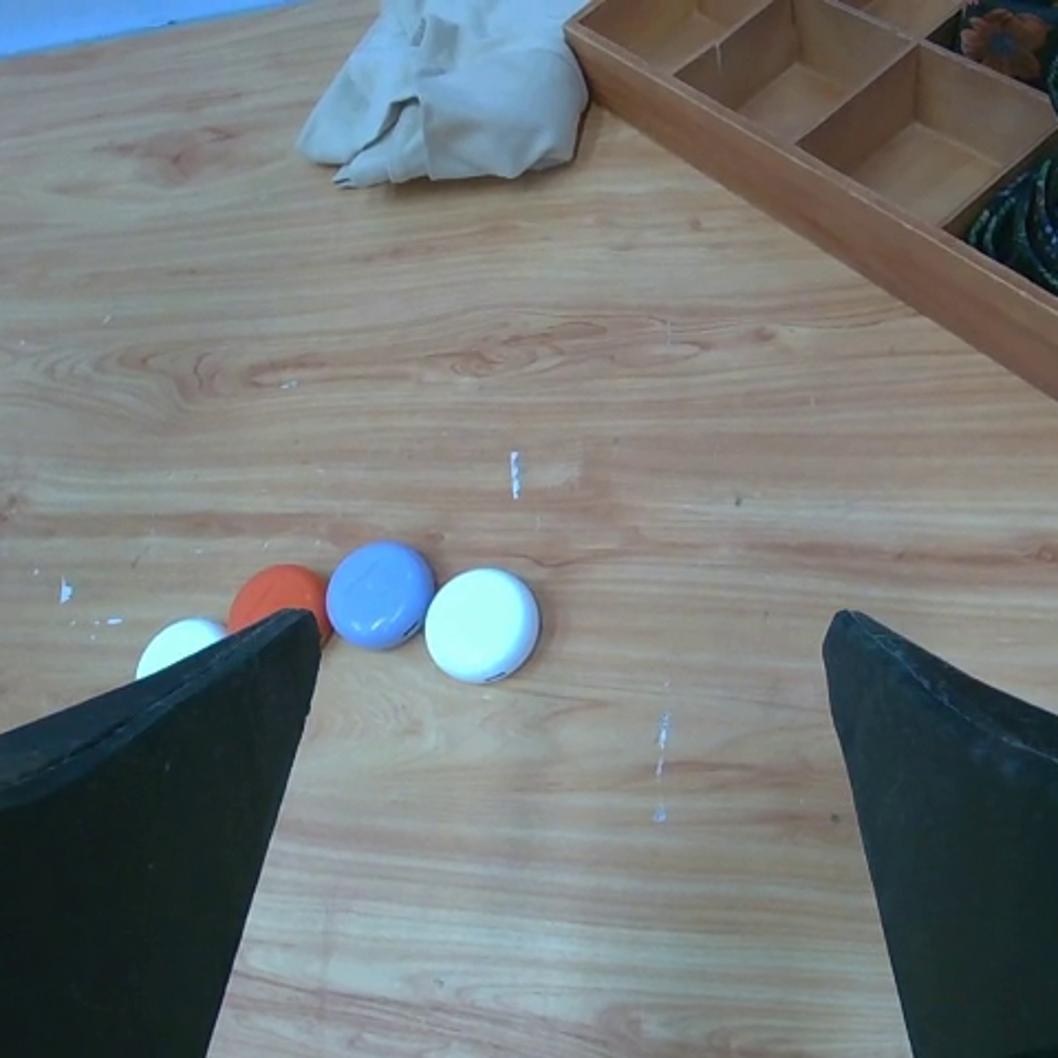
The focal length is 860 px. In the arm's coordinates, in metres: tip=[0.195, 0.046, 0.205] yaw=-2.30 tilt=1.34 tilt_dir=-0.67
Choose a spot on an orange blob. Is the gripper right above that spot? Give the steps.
Orange blob: at (276, 589)
Where the gripper would land: (719, 808)
Error right in the picture ~ -0.193 m
Error up in the picture ~ 0.099 m
Picture right, in the arm's axes = (cos(yaw), sin(yaw)) = (cos(-2.30), sin(-2.30)) = (-0.666, -0.746)
Picture up, in the arm's axes = (-sin(yaw), cos(yaw)) = (0.746, -0.666)
Move = error right * picture right + error up * picture up = -0.193 * (-0.666, -0.746) + 0.099 * (0.746, -0.666) = (0.202, 0.078) m
Goal = tip + move = (0.195, 0.046) + (0.202, 0.078) = (0.397, 0.124) m
Length of the move = sqrt(0.202**2 + 0.078**2) = 0.217 m
Lined up (within 0.02 m)? 0.217 >= 0.02, so no
